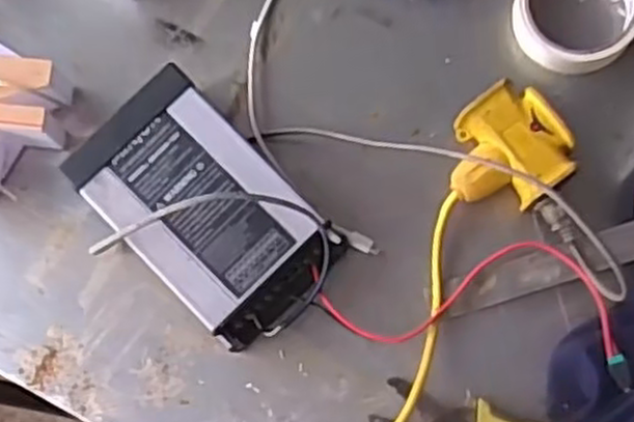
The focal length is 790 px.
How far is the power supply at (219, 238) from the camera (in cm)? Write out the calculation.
Edge pixels: (113, 115), (301, 312)
True size ~ 19.3 cm
Size in the image = sqrt((301 - 113)**2 + (312 - 115)**2) = 272 px
Distance from the camera = focal length * true size / size in the image = 790 * 19.3 / 272 = 56.1 cm
